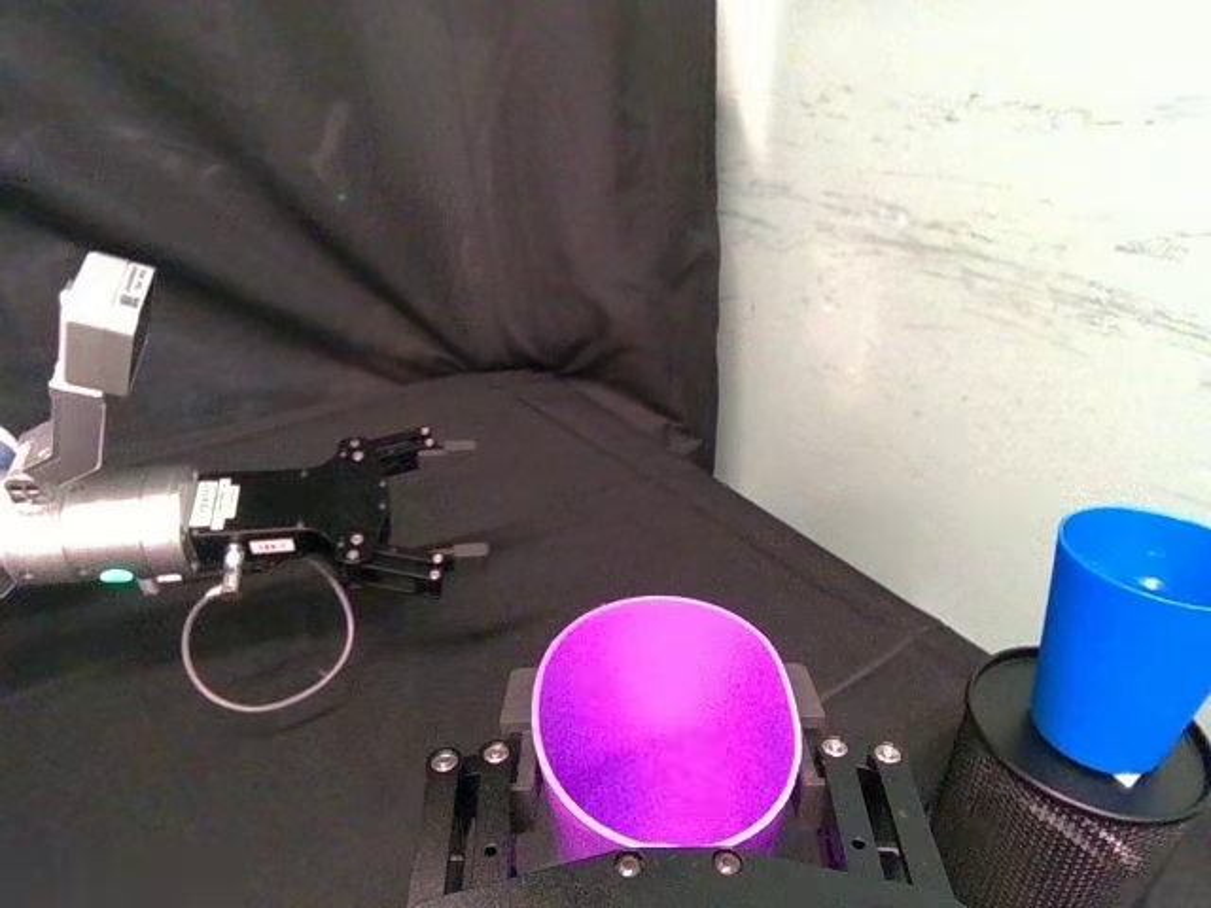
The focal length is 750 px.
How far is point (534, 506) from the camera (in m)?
0.62
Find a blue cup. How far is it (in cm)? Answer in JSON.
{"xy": [1126, 646], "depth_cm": 24.0}
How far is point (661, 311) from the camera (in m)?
0.86
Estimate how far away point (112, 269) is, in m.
0.29
